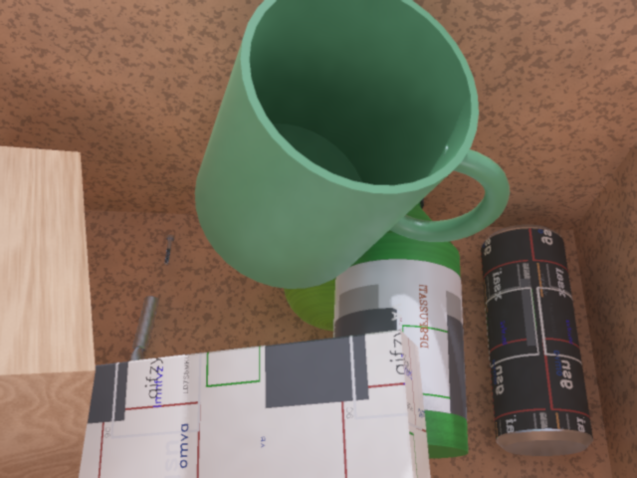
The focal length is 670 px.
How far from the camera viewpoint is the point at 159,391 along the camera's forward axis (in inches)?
11.82

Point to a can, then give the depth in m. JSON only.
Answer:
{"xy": [533, 344], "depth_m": 0.386}

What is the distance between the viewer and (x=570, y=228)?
479 millimetres

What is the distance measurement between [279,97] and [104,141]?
144 mm

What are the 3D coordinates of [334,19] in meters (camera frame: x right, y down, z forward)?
(0.007, -0.089, 0.273)

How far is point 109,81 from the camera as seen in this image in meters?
0.362

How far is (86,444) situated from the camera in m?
0.304

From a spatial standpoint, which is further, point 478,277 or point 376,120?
point 478,277

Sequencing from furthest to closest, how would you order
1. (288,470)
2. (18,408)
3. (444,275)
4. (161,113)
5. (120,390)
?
(161,113) → (444,275) → (120,390) → (288,470) → (18,408)

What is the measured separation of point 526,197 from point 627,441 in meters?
0.161

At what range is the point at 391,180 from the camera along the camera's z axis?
317 millimetres

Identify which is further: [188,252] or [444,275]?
[188,252]

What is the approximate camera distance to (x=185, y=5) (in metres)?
0.313

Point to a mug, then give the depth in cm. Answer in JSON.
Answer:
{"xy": [351, 122], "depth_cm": 33.0}

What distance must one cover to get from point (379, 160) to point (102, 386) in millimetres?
169

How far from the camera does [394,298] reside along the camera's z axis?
1.061 ft

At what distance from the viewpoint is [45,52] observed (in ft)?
1.129

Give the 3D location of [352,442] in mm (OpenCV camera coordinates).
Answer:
(14, 80, 264)

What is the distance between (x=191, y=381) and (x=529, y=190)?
0.258 m
